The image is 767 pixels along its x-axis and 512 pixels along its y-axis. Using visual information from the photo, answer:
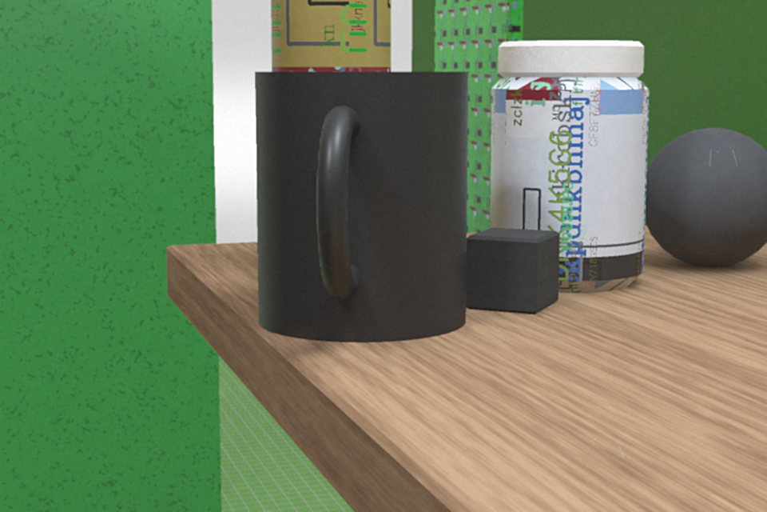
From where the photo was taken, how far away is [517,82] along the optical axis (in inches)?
20.95

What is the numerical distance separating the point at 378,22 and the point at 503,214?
0.099 meters

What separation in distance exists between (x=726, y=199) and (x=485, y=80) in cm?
243.9

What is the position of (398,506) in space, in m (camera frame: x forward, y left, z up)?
(0.312, -0.004, -0.062)

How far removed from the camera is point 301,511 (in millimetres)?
2222

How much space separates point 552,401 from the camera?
0.360 metres

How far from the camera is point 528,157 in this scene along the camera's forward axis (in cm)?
52.8

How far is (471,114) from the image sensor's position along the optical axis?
3065mm

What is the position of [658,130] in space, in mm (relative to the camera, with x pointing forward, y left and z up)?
(4106, -903, 413)

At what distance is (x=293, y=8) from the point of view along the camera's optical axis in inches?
21.01

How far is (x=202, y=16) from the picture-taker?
6.561ft

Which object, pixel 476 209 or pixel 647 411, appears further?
pixel 476 209

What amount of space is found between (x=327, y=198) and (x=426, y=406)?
3.09 inches

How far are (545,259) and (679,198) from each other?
4.53 inches

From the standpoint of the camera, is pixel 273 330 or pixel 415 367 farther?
pixel 273 330

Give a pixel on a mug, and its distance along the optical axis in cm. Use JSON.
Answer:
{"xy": [383, 204], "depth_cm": 43.1}

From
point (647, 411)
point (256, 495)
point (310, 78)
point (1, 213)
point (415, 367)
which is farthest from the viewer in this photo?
point (256, 495)

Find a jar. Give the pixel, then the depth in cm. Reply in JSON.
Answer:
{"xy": [574, 154], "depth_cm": 52.1}

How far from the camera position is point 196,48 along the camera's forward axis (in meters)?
2.004
